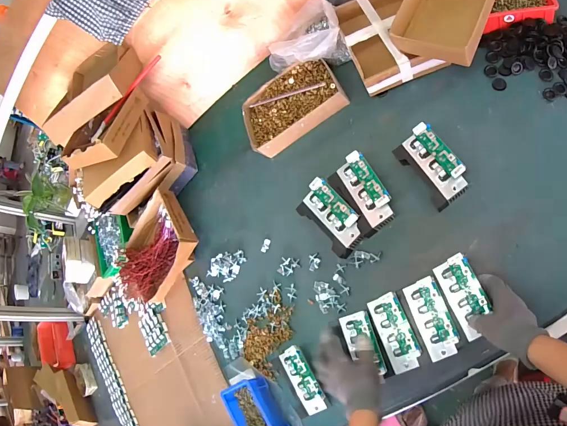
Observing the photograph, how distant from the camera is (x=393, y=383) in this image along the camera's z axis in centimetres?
48.2

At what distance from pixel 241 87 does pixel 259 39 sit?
0.135 m

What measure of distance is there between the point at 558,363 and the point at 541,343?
3.3 cm

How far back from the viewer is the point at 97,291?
1.046 metres

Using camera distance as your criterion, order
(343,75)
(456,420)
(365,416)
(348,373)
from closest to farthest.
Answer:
(365,416), (348,373), (456,420), (343,75)

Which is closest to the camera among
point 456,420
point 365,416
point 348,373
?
point 365,416

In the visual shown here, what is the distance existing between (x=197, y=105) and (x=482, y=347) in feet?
2.919

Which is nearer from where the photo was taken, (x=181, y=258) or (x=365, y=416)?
(x=365, y=416)

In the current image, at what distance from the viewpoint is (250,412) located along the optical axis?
0.634m

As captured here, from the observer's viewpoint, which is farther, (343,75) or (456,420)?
(343,75)

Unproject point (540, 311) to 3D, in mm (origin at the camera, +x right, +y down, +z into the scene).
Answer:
(380, 149, 400)

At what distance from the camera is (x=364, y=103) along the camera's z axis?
0.636 metres

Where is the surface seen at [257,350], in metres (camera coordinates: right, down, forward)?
(-0.062, 0.275, 0.667)

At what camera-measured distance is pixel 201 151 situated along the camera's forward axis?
0.905m

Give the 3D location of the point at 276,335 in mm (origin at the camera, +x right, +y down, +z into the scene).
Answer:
(-21, 236, 651)

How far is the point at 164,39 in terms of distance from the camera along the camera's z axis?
76.5cm

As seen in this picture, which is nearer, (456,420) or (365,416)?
(365,416)

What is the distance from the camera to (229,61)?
834 millimetres

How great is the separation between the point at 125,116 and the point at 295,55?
0.393 metres

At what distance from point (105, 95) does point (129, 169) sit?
0.592 feet

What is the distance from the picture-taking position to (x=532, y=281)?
417mm

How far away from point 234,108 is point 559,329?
85.2cm

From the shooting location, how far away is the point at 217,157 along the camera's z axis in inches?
33.30
